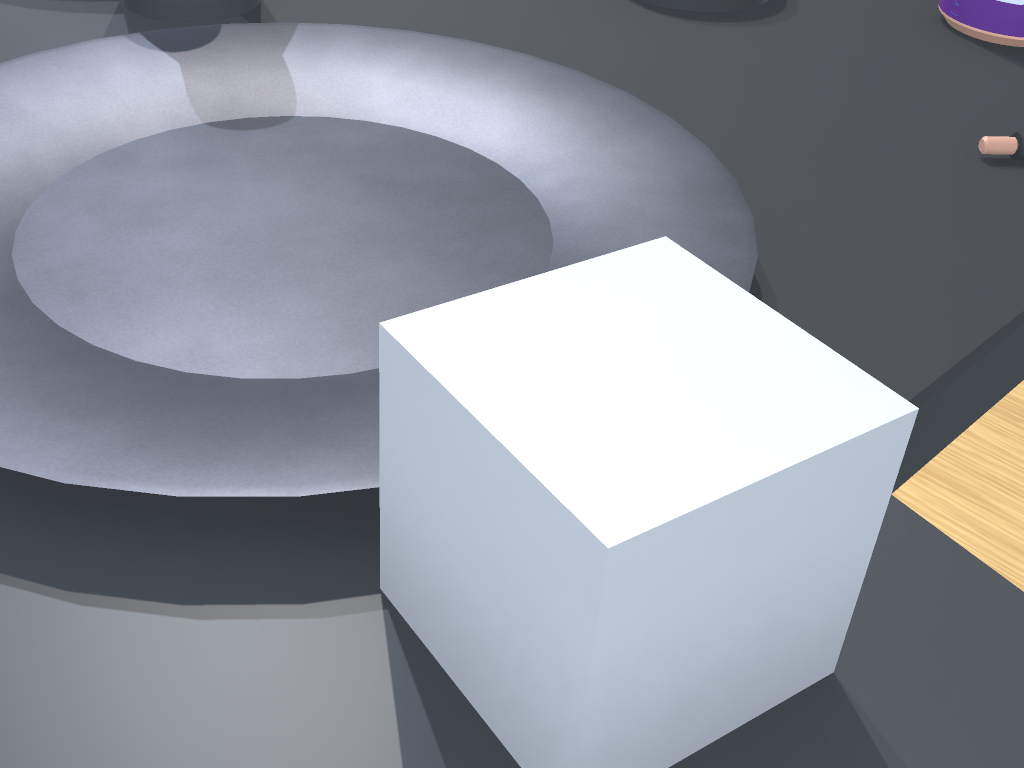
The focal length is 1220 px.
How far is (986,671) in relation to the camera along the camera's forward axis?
0.211 m

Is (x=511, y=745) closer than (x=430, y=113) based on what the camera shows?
Yes

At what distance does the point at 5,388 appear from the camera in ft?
0.784

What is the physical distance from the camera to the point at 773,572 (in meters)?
0.176

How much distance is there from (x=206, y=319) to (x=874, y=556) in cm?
15.3

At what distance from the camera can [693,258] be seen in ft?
0.676

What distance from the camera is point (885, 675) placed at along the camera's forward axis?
0.684ft

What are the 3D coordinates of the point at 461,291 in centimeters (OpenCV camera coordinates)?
(-1.2, -2.2, 29.3)

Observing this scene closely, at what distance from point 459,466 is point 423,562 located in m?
0.028

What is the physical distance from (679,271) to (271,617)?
91 millimetres

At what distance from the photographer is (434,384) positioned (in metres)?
0.175

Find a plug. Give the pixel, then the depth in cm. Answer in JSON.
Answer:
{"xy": [1004, 145], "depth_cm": 37.9}

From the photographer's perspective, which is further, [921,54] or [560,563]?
[921,54]

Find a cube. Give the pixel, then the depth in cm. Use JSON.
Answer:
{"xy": [627, 503], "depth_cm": 15.5}

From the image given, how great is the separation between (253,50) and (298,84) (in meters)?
0.023

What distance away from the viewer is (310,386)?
25.5cm

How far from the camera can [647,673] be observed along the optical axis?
0.170 metres

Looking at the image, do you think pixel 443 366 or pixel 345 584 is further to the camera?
pixel 345 584

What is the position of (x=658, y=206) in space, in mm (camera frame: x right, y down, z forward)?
(38, -46, 318)
